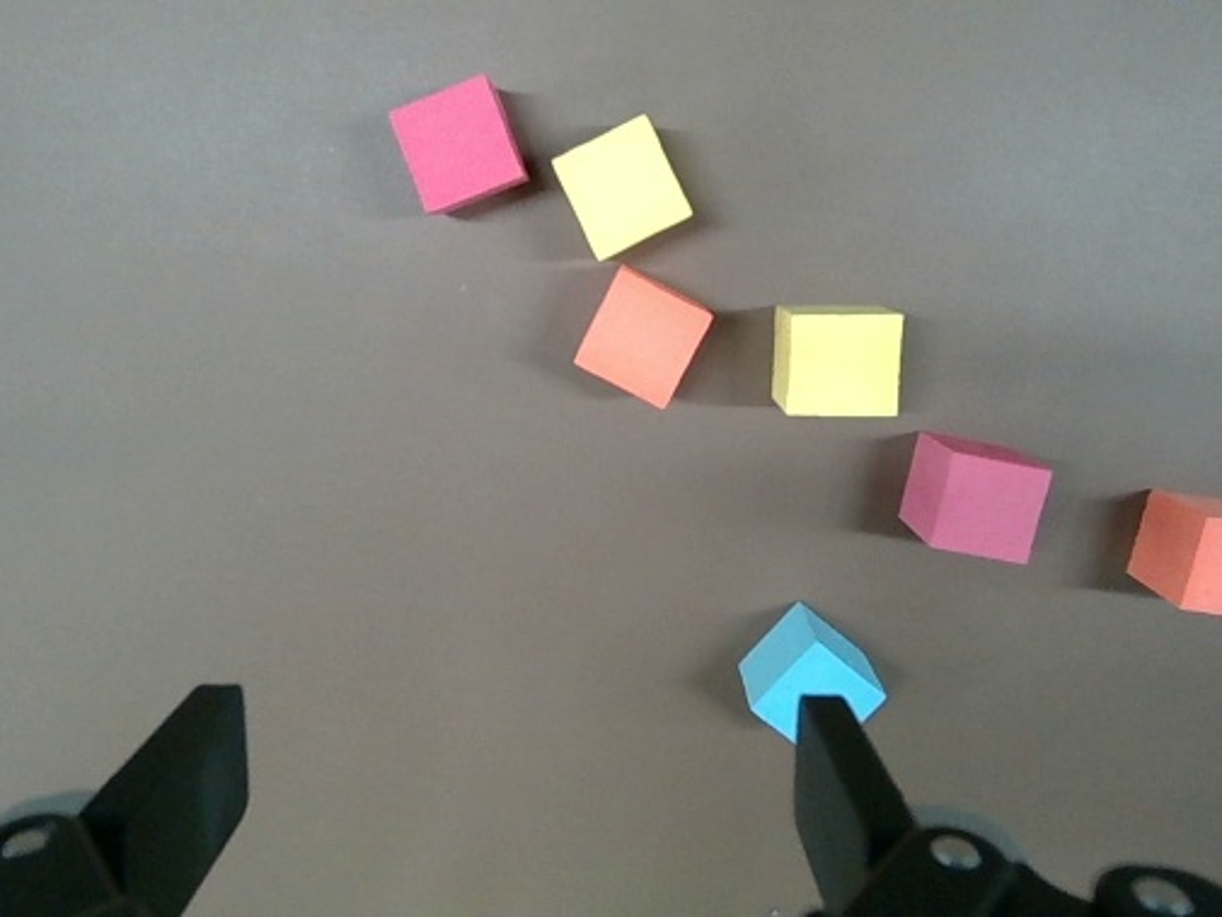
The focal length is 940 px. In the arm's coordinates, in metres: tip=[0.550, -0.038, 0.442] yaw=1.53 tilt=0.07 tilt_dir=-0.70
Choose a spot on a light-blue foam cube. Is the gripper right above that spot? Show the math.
Light-blue foam cube: pixel (802, 656)
Spot straight below the gripper: (593, 387)
Error right in the picture: about 0.127 m
Error up in the picture: about -0.160 m
Picture right, in the arm's axes = (cos(yaw), sin(yaw)) = (cos(1.53), sin(1.53)) = (0.041, 0.999)
Picture up, in the arm's axes = (-sin(yaw), cos(yaw)) = (-0.999, 0.041)
Move = error right * picture right + error up * picture up = 0.127 * (0.041, 0.999) + (-0.160) * (-0.999, 0.041) = (0.165, 0.120) m
Target = tip + move = (0.550, -0.038) + (0.165, 0.120) = (0.715, 0.082) m
Length of the move = sqrt(0.165^2 + 0.120^2) = 0.204 m
Lined up (within 0.02 m)? 0.204 >= 0.02, so no
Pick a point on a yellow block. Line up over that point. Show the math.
Yellow block: pixel (618, 182)
Spot straight below the gripper: (593, 387)
Error right in the picture: about 0.018 m
Error up in the picture: about 0.125 m
Picture right, in the arm's axes = (cos(yaw), sin(yaw)) = (cos(1.53), sin(1.53)) = (0.041, 0.999)
Picture up, in the arm's axes = (-sin(yaw), cos(yaw)) = (-0.999, 0.041)
Move = error right * picture right + error up * picture up = 0.018 * (0.041, 0.999) + 0.125 * (-0.999, 0.041) = (-0.124, 0.023) m
Target = tip + move = (0.550, -0.038) + (-0.124, 0.023) = (0.426, -0.015) m
Length of the move = sqrt((-0.124)^2 + 0.023^2) = 0.126 m
Lined up before the move (within 0.02 m)? 0.126 >= 0.02, so no
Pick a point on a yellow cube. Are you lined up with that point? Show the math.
Yellow cube: pixel (833, 352)
Spot straight below the gripper: (593, 387)
Error right in the picture: about 0.140 m
Error up in the picture: about 0.028 m
Picture right, in the arm's axes = (cos(yaw), sin(yaw)) = (cos(1.53), sin(1.53)) = (0.041, 0.999)
Picture up, in the arm's axes = (-sin(yaw), cos(yaw)) = (-0.999, 0.041)
Move = error right * picture right + error up * picture up = 0.140 * (0.041, 0.999) + 0.028 * (-0.999, 0.041) = (-0.022, 0.141) m
Target = tip + move = (0.550, -0.038) + (-0.022, 0.141) = (0.528, 0.103) m
Length of the move = sqrt((-0.022)^2 + 0.141^2) = 0.143 m
Lined up (within 0.02 m)? 0.143 >= 0.02, so no
